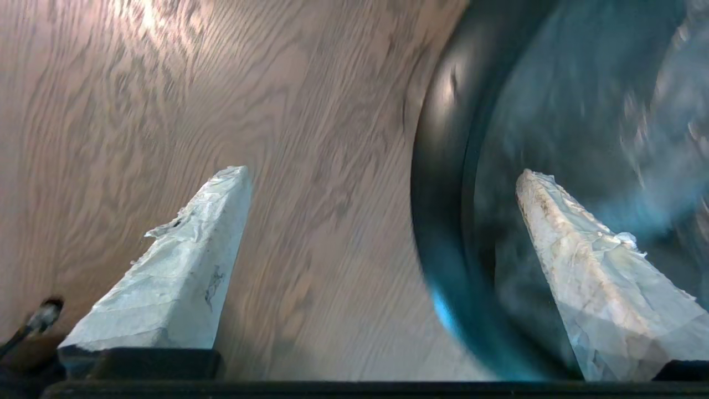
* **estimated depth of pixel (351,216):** 19 inches
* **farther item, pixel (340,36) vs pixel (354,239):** pixel (354,239)
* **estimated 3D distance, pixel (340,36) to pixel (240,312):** 17 inches
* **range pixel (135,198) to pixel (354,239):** 13 inches
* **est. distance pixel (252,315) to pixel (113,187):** 11 inches
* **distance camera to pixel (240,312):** 22 inches
